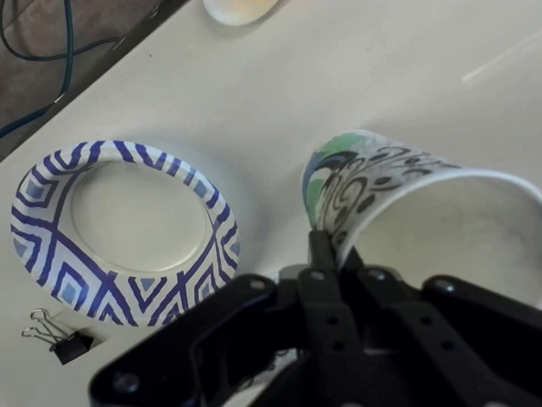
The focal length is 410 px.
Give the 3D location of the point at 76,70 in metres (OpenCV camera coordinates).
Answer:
(-0.507, -0.347, 1.064)

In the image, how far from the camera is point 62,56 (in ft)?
3.434

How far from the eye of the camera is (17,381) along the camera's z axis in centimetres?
39.8

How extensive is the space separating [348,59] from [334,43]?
13 millimetres

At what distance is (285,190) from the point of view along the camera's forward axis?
298 millimetres

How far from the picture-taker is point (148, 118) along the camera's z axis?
0.870 ft

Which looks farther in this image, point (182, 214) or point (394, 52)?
point (182, 214)

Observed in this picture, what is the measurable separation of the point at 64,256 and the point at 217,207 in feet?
0.420

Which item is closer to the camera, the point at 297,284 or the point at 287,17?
the point at 297,284

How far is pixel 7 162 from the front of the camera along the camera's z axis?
278mm

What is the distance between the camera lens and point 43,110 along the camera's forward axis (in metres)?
1.115

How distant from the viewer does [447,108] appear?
0.895ft

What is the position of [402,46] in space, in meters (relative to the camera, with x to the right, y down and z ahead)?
(0.078, -0.094, 0.251)

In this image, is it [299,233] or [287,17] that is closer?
[287,17]

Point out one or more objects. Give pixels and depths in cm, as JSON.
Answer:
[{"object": "binder clip", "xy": [71, 346], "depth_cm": 35.4}, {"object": "patterned dish", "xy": [223, 243], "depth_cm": 27.6}]

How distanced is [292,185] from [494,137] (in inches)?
5.45

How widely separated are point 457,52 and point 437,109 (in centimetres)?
3.5

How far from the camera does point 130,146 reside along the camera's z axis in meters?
0.236
